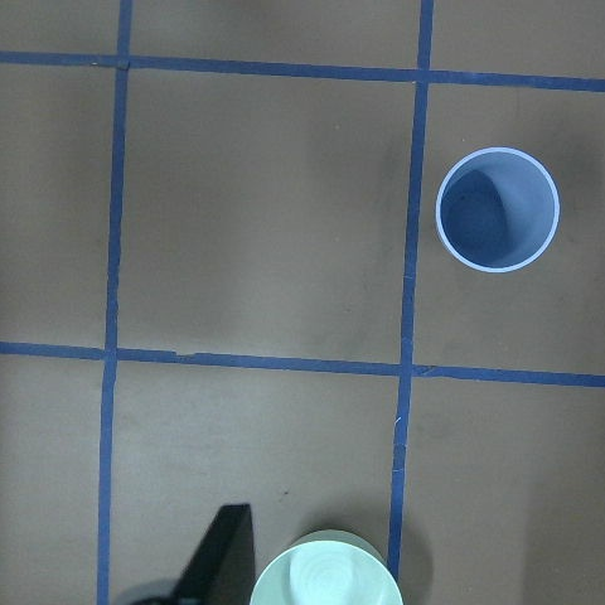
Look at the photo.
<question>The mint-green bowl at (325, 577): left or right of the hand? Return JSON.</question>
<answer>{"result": "left"}</answer>
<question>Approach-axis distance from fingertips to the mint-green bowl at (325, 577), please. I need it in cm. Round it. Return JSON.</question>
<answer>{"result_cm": 31}</answer>
